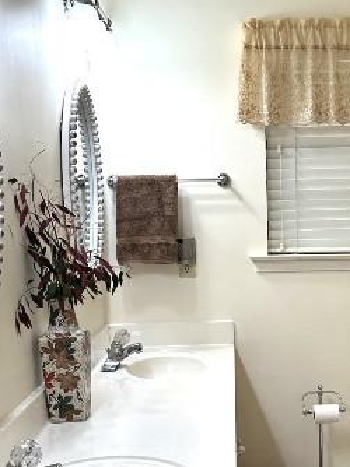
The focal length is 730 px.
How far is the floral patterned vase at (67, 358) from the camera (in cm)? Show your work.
Endpoints: (65, 309), (65, 422)
Physical span ≈ 31.7 cm
Span in pixels = 422 - 309 = 113 px
Depth = focal length * physical span / span in pixels = 730 * 31.7 / 113 = 204.8 cm
